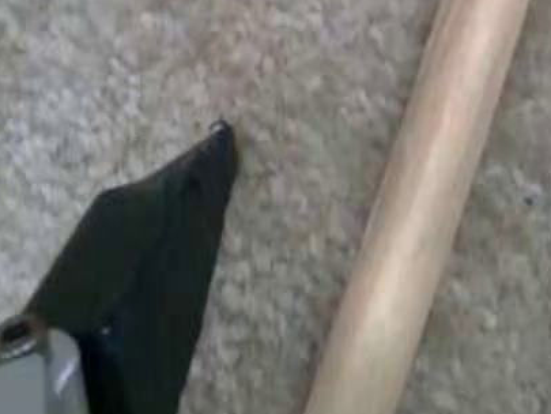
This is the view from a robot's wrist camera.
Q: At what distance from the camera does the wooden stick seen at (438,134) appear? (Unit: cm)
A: 11.1 cm
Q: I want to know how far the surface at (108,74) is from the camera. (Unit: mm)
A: 144 mm
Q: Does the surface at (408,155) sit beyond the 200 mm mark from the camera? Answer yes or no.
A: No
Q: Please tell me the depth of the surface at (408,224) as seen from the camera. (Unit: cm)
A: 11.0 cm
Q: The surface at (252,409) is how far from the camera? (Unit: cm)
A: 12.5 cm
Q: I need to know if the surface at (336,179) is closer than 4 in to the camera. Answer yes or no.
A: No
